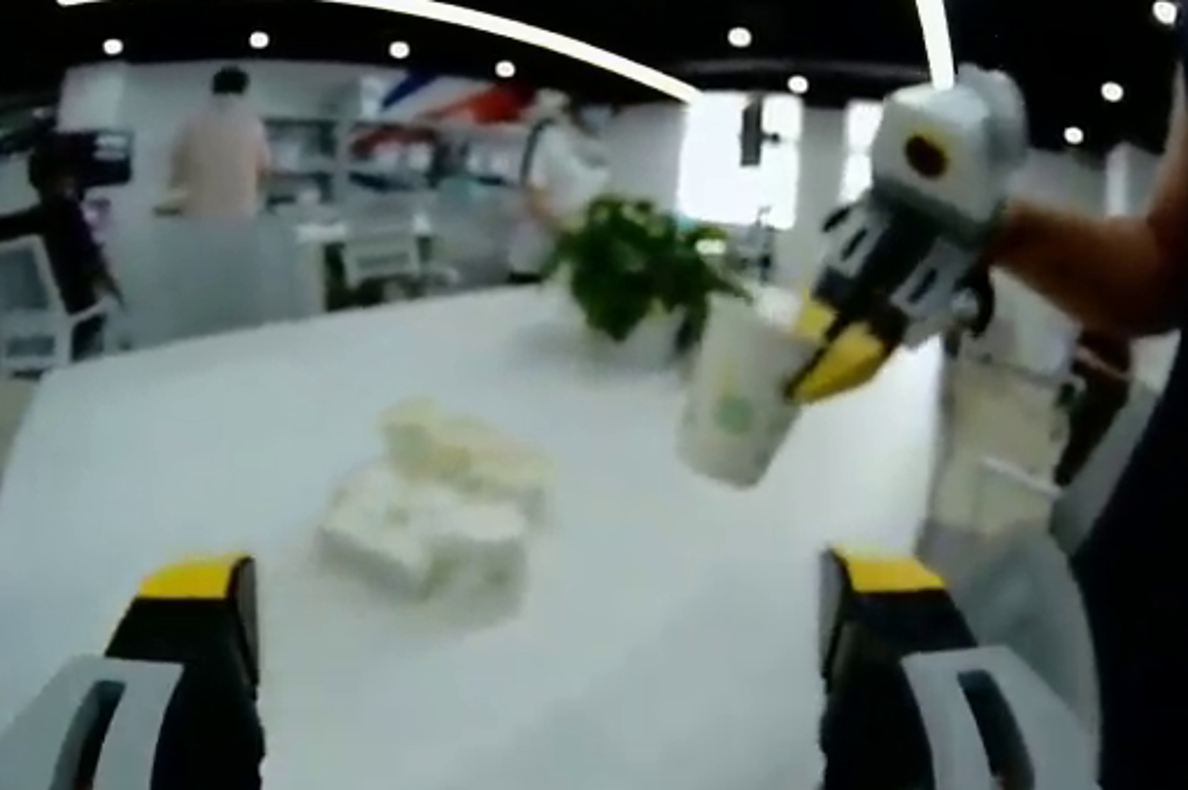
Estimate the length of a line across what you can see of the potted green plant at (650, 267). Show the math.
Real size ≈ 27.9 cm
Opposite edges: (586, 322), (701, 224)
Size in pixels = √((701 - 586)² + (322 - 224)²) = 151 px
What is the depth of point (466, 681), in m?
0.29
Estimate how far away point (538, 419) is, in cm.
69.0
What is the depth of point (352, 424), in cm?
63.7
